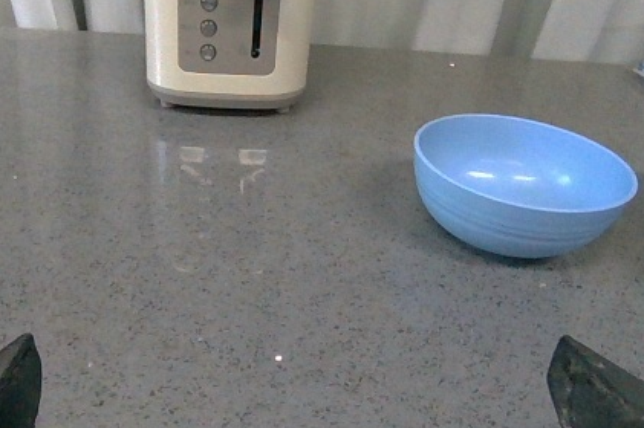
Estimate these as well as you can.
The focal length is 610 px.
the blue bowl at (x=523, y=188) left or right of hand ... Right
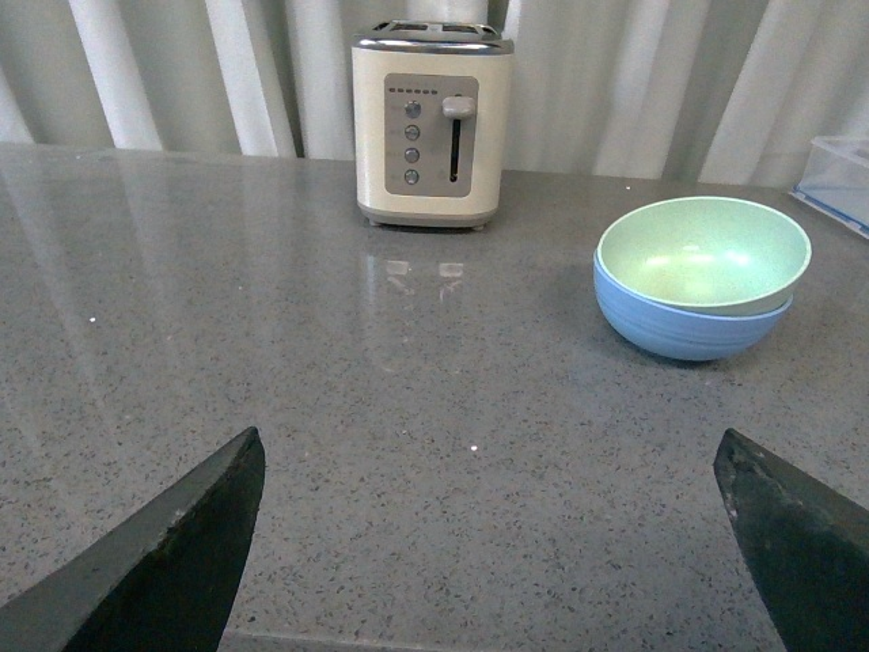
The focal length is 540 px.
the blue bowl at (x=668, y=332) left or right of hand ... Right
